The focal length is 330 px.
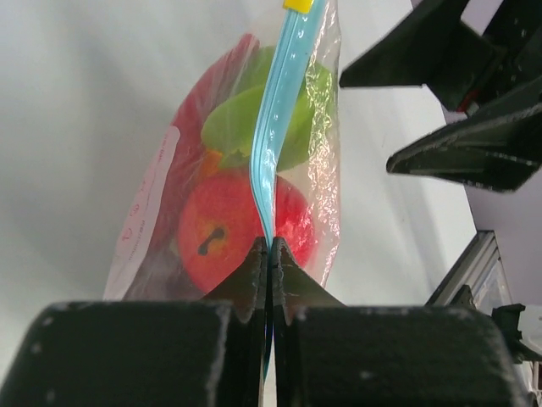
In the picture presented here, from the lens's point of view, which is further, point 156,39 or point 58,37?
point 156,39

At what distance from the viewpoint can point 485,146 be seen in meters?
0.196

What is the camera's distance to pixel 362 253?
50.8cm

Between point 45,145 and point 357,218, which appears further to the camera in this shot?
point 357,218

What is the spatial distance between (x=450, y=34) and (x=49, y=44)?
0.321 m

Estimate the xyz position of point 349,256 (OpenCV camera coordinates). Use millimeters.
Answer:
(111, 74, 487)

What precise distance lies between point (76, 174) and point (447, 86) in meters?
0.312

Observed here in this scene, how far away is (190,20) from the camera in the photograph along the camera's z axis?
0.357m

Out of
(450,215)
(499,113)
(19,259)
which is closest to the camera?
(499,113)

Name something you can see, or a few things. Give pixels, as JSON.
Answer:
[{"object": "light blue zip strip", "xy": [283, 110]}]

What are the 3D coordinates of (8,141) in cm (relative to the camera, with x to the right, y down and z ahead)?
(-20.3, -5.0, 25.1)

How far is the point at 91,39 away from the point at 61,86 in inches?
2.14

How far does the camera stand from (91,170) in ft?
0.936

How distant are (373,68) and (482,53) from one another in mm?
75

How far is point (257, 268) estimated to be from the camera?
105mm

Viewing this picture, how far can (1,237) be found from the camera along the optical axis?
0.799 ft

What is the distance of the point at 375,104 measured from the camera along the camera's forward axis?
56.1 cm

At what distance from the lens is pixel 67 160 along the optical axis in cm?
27.4
